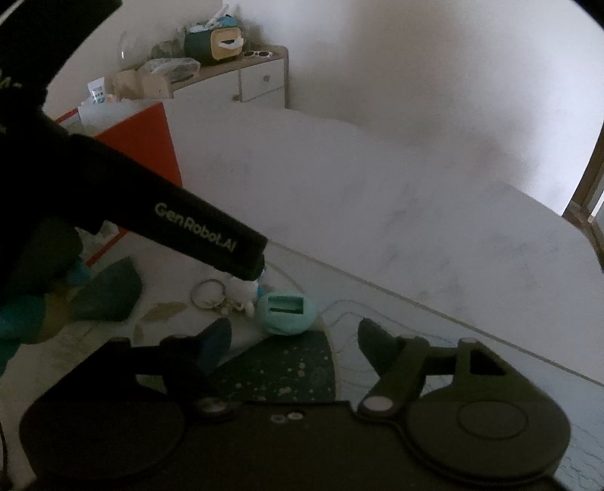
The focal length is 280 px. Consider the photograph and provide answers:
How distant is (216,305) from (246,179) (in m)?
0.169

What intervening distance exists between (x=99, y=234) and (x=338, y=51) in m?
1.039

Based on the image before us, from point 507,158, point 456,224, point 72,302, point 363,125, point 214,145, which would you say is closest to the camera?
point 72,302

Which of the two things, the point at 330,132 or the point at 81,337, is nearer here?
the point at 81,337

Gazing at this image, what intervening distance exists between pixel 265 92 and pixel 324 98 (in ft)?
0.802

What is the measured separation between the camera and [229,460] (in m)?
0.039

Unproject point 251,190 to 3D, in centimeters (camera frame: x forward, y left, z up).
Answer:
(29.5, 4.9, 7.3)

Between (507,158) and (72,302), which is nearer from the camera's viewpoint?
(72,302)

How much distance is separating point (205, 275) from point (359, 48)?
1016 mm

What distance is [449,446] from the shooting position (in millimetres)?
38

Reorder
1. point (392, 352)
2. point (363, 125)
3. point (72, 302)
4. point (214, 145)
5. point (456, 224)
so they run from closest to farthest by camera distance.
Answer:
point (392, 352), point (72, 302), point (456, 224), point (214, 145), point (363, 125)

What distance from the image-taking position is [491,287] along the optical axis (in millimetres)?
206

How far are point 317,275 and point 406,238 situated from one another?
0.095 meters

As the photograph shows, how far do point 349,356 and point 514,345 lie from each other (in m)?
0.143

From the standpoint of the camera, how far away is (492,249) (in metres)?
0.237

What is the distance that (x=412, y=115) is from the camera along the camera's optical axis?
88.4 cm

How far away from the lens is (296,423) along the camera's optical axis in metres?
0.051

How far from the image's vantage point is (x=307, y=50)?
35.14 inches

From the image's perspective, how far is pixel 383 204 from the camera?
0.915 feet

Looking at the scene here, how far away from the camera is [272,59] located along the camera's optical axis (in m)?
0.872

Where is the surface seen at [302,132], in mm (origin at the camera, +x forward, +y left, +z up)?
(397, -9, 190)

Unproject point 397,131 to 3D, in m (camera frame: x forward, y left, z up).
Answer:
(0.958, -0.391, 0.486)

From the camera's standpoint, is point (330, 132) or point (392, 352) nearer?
point (392, 352)
